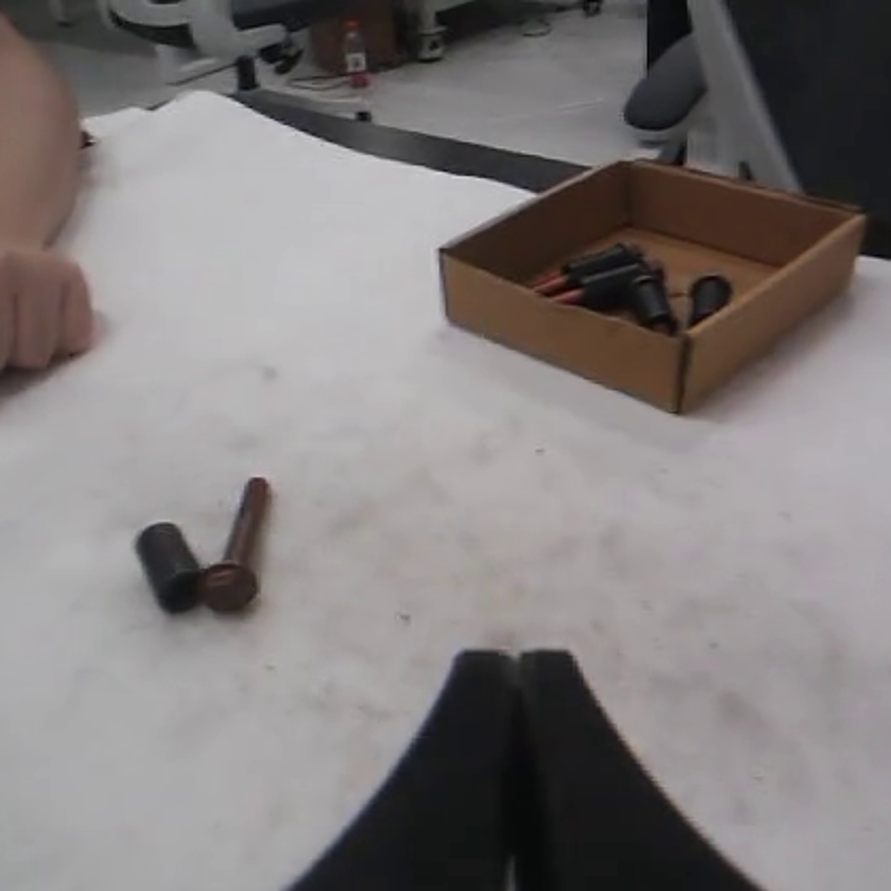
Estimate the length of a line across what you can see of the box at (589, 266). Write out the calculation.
Actual span ~ 17.5 cm
Edges: (465, 235), (804, 320)
Span in the image = sqrt((804 - 465)**2 + (320 - 235)**2) = 349 px
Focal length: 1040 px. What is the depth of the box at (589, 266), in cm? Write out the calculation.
Depth = focal length * actual span / span in the image = 1040 * 17.5 / 349 = 52.1 cm
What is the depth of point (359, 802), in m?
0.30
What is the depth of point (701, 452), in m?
0.44
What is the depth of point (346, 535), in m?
0.40
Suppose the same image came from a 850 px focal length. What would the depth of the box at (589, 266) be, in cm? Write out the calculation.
Depth = focal length * actual span / span in the image = 850 * 17.5 / 349 = 42.6 cm
